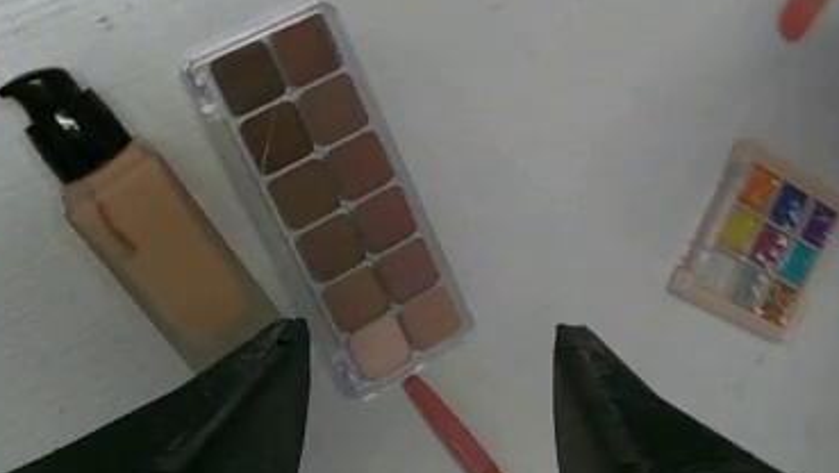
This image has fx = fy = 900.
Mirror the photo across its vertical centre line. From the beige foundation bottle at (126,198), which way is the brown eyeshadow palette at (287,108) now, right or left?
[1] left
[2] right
1
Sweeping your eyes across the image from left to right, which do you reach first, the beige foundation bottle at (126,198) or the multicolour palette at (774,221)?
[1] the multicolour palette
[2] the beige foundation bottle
2
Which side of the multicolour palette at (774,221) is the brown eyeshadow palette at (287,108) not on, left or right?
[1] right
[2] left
1
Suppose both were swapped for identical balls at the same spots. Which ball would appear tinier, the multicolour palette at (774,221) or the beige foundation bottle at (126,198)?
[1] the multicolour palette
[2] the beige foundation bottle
1
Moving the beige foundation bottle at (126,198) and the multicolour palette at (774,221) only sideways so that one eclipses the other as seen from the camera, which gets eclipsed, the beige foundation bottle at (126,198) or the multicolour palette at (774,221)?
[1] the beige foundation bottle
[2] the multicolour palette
2
